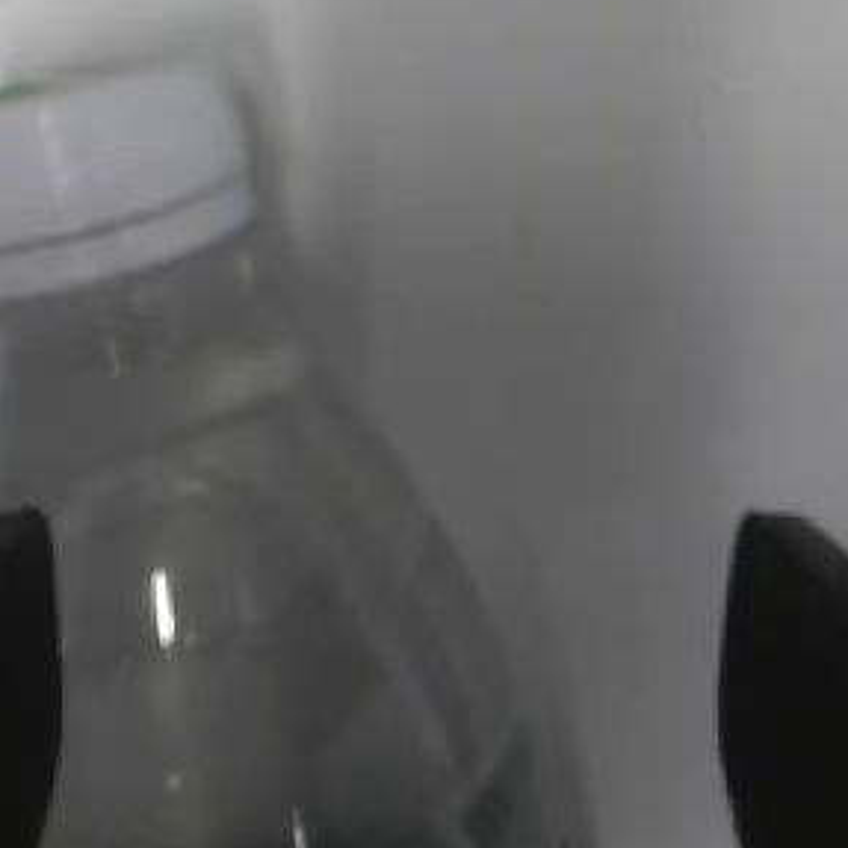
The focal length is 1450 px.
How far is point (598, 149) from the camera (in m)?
0.172
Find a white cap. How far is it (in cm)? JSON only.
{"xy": [78, 178], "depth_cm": 15.5}
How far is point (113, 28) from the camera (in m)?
0.165
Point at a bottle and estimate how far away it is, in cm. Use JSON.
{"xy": [302, 562], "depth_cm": 16.4}
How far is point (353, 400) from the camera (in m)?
0.177
